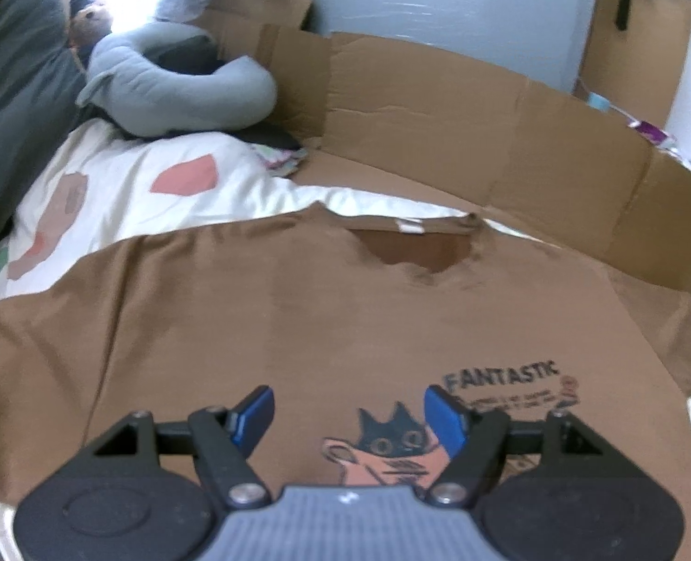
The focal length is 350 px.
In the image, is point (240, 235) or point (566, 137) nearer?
point (240, 235)

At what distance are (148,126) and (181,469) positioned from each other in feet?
1.22

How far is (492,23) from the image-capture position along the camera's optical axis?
0.37 m

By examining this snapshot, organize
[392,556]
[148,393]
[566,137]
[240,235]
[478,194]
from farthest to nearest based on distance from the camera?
[478,194], [566,137], [240,235], [148,393], [392,556]

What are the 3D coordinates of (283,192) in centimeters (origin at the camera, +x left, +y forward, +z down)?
(7.0, 37.1, -9.8)

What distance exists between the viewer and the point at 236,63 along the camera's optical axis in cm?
40.2

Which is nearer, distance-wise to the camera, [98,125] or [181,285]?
[181,285]

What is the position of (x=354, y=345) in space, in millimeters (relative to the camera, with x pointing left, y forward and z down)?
(-6, 236, 45)

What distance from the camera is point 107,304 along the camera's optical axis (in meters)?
0.22

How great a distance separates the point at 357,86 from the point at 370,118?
55 mm

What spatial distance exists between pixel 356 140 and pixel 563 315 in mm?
394

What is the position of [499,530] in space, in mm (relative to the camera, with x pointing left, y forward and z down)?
(-25, 40, 40)

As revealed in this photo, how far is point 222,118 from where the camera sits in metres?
0.37

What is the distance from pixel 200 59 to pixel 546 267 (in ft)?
1.73

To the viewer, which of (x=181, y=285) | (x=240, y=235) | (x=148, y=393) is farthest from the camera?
(x=240, y=235)

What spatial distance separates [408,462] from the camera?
7.12 inches

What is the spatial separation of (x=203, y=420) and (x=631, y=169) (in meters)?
0.53

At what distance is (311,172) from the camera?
1.593 feet

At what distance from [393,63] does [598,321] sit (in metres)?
0.42

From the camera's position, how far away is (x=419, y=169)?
1.612ft

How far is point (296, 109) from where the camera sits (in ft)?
1.71

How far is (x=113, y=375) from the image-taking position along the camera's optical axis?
0.19 m

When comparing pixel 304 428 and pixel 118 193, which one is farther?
pixel 118 193
